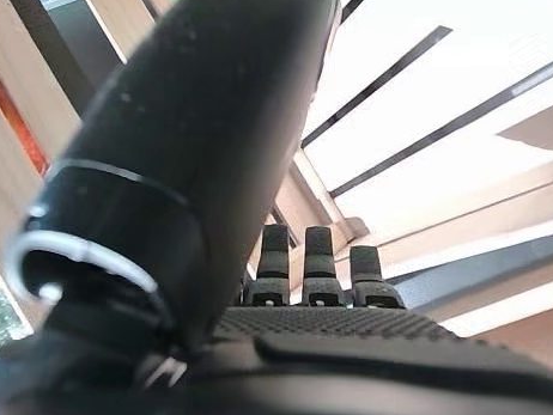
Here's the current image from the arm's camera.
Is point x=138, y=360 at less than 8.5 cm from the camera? yes
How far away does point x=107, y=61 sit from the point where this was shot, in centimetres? 39.3
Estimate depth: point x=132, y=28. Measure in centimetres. 38.9
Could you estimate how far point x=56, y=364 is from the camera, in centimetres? 5.0
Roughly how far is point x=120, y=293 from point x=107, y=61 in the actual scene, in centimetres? 41.1
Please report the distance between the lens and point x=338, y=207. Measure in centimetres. 46.0
